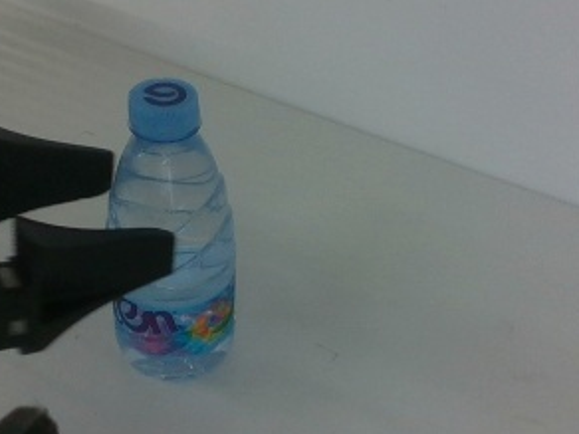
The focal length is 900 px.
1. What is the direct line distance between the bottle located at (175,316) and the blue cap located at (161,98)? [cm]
11.4 cm
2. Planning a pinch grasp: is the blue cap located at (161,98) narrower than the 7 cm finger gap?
yes
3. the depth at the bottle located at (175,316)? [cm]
44.1 cm
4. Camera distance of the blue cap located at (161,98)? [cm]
38.5 cm
